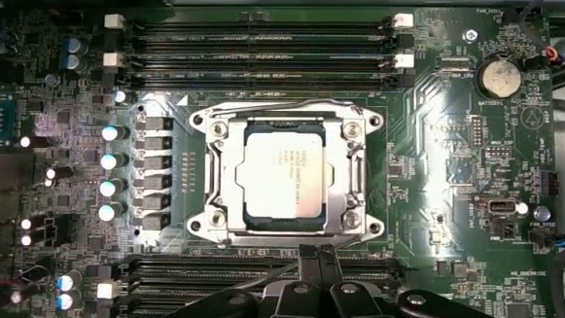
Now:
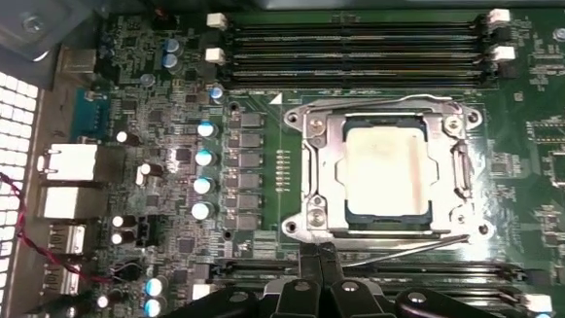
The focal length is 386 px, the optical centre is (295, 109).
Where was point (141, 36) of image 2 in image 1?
[44, 32]
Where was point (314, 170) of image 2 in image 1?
[216, 173]
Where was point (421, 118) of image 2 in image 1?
[321, 123]
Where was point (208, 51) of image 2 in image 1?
[105, 55]
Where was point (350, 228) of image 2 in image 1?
[249, 227]
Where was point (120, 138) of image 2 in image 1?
[23, 143]
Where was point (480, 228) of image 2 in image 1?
[373, 226]
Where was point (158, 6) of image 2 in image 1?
[54, 4]
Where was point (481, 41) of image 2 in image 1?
[384, 46]
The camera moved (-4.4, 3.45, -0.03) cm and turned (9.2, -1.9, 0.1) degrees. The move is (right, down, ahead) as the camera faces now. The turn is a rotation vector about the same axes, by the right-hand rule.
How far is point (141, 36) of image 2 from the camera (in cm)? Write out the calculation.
Match in image 1: (44, 32)
Lens distortion: small
Corrected for the turn = (44, 32) rotated by (-9.2, 1.9, -0.1) degrees = (66, 96)
Disparity in x = 66 - 141 = -75 px
Pixels from centre = 66 - 295 = -229 px
Depth = (focal length · move right - pixels from centre · move ahead) / disparity = (386 · (-4.4) - (-229) · (-0.03)) / (-75) = (-1698.4 - 6.87) / (-75) = -1705.27 / (-75) = 22.7 cm
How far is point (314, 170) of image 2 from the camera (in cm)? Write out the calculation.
Match in image 1: (216, 173)
Lens distortion: small
Corrected for the turn = (216, 173) rotated by (-9.2, 1.9, -0.1) degrees = (227, 239)
Disparity in x = 227 - 314 = -87 px
Pixels from centre = 227 - 295 = -68 px
Depth = (focal length · move right - pixels from centre · move ahead) / disparity = (386 · (-4.4) - (-68) · (-0.03)) / (-87) = (-1698.4 - 2.04) / (-87) = -1700.44 / (-87) = 19.5 cm
